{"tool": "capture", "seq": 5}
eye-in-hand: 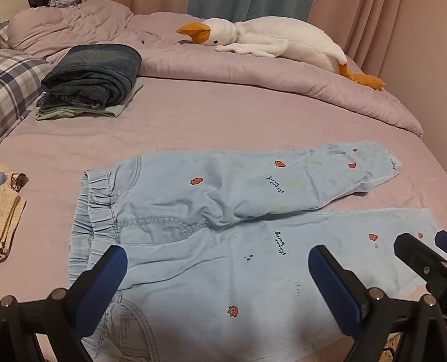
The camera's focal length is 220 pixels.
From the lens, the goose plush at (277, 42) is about six hundred eighty-nine millimetres away.
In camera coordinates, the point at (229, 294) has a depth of two hundred fourteen millimetres.
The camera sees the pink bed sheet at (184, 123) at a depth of four hundred thirty-four millimetres.
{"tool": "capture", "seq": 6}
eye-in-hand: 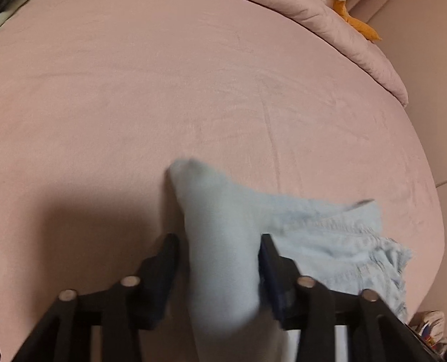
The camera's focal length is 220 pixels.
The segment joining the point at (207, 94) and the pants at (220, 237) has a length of one hundred thirty-one millimetres.
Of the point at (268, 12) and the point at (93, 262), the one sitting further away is the point at (268, 12).
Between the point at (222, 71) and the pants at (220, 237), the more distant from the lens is the point at (222, 71).
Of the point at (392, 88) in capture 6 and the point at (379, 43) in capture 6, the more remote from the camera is the point at (379, 43) in capture 6.
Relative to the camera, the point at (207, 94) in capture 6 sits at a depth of one hundred eighty-one millimetres.
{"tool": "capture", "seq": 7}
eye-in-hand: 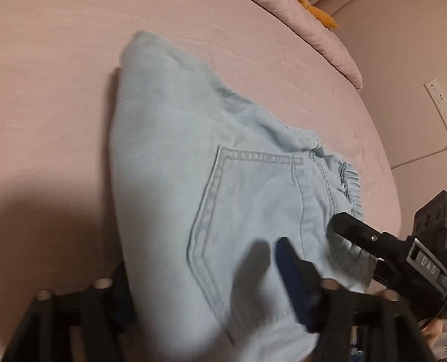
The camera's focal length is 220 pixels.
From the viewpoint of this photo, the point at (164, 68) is one hundred millimetres away.
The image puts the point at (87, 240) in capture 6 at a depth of one hundred one millimetres.
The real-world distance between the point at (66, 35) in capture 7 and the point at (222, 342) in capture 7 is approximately two hundred twenty-nine millimetres.
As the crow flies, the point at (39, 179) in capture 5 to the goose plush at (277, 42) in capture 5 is eight hundred forty-two millimetres.
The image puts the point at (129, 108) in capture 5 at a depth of four hundred fifty-one millimetres.
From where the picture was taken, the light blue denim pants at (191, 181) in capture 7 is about ninety-four millimetres away.
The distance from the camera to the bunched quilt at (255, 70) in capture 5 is five hundred ninety-eight millimetres.
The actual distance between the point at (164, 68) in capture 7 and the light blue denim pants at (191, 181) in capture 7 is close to sixty-two millimetres.
